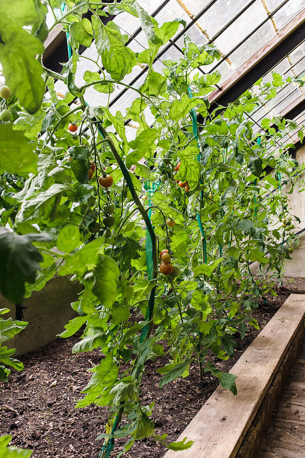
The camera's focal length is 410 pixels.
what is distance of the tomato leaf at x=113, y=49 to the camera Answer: 1.04 m.
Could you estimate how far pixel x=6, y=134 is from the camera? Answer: 0.70 m.
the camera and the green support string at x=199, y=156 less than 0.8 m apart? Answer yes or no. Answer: No.
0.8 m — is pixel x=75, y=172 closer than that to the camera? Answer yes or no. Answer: No.
